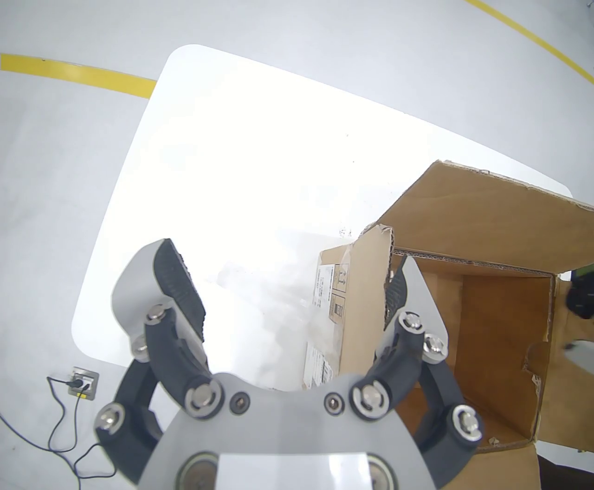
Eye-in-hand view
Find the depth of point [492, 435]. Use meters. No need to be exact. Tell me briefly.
The z-distance from the camera to point [492, 435] is 0.27 meters.

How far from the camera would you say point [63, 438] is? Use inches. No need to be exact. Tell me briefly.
The z-distance from the camera to point [63, 438] is 32 inches.

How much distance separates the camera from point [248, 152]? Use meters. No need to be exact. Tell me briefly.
The camera sees point [248, 152] at a depth of 0.40 meters.

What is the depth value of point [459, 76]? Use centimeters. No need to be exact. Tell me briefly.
Relative to the camera, point [459, 76] sits at a depth of 124 centimeters.

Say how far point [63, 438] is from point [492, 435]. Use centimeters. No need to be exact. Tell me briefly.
Taking depth into account, point [63, 438] and point [492, 435] are 146 centimeters apart.

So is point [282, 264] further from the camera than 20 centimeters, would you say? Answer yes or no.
Yes.

